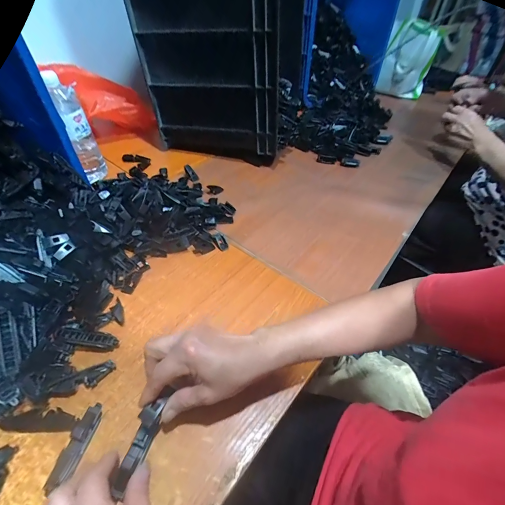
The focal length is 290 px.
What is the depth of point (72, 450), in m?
0.29
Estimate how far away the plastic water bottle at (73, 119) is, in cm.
59.5
